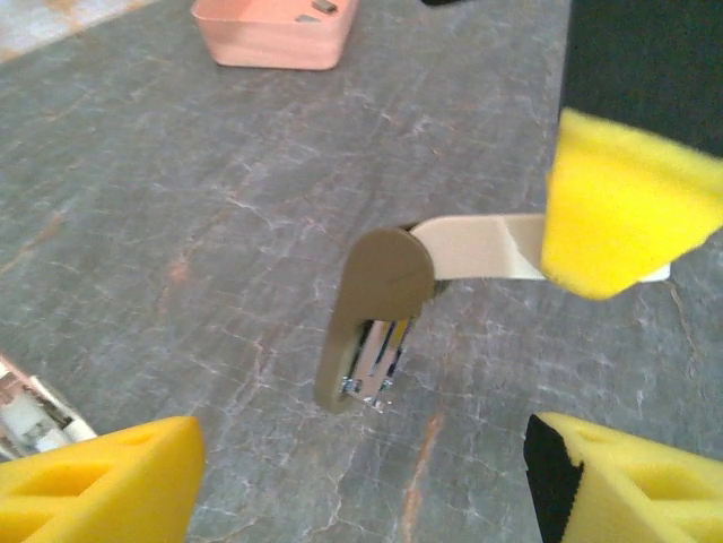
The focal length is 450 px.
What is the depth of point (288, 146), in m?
0.33
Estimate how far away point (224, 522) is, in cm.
18.2
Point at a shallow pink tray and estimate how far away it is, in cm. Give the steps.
Pixel: (246, 33)
Edges: (202, 35), (347, 35)
Size in pixels = 347 − 202 = 145 px
True size ≈ 12.4 cm
Distance from the camera = focal length × true size ÷ size in pixels = 450 × 12.4 ÷ 145 = 38.5 cm
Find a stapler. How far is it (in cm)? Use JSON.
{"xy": [398, 268], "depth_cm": 11.7}
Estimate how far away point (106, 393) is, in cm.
21.7
